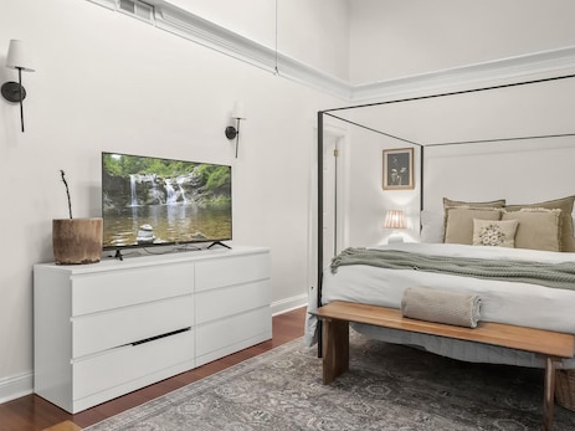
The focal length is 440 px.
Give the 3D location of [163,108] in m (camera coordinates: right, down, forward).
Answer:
(-0.89, -0.77, 3.37)

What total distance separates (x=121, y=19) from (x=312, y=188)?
2352 mm

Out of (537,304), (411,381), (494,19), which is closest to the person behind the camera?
(537,304)

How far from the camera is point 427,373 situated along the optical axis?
8.84 feet

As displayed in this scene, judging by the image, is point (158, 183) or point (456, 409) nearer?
point (456, 409)

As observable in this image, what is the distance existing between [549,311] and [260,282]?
200 cm

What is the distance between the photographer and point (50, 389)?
253cm

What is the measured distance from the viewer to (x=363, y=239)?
5234mm

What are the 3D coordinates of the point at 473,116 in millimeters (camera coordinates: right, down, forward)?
(1952, -1039, 4508)

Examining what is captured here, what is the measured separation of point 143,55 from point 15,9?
788 millimetres

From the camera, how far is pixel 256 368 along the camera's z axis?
2.88 m

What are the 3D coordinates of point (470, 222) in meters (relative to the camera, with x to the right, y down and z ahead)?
(1.63, 0.07, 3.81)

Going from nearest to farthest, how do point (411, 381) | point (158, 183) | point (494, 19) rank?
1. point (411, 381)
2. point (158, 183)
3. point (494, 19)

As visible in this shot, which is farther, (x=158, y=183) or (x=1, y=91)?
(x=158, y=183)

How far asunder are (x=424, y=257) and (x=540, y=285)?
79 cm

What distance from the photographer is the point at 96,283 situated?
246cm

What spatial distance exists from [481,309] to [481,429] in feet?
1.96

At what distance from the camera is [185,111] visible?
3520 millimetres

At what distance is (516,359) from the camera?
2.14 metres

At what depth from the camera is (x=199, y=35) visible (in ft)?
11.9

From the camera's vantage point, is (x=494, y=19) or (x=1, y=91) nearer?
(x=1, y=91)

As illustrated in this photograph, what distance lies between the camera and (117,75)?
10.2ft

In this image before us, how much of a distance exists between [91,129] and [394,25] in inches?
142
